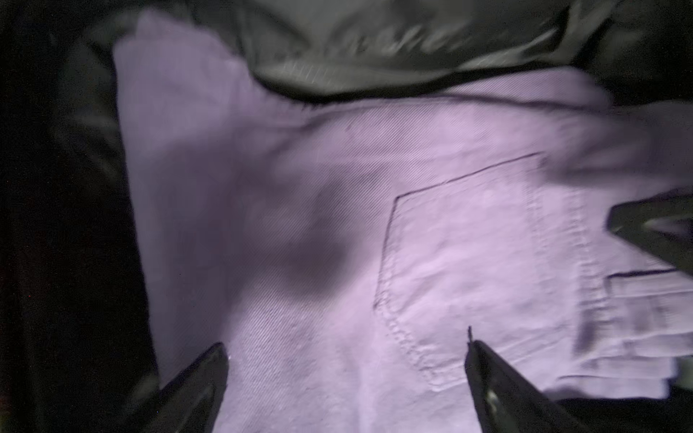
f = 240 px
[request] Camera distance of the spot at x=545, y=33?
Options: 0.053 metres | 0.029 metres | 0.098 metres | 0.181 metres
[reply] 0.181 metres
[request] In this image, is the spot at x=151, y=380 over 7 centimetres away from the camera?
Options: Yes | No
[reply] Yes
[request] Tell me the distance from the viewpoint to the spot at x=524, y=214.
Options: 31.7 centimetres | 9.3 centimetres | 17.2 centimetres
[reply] 17.2 centimetres
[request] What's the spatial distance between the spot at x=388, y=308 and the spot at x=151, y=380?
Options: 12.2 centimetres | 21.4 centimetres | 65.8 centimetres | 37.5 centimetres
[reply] 12.2 centimetres
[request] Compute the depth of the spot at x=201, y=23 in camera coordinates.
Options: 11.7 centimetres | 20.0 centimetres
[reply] 11.7 centimetres
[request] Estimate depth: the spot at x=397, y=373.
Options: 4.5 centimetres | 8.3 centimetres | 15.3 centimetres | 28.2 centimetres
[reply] 15.3 centimetres
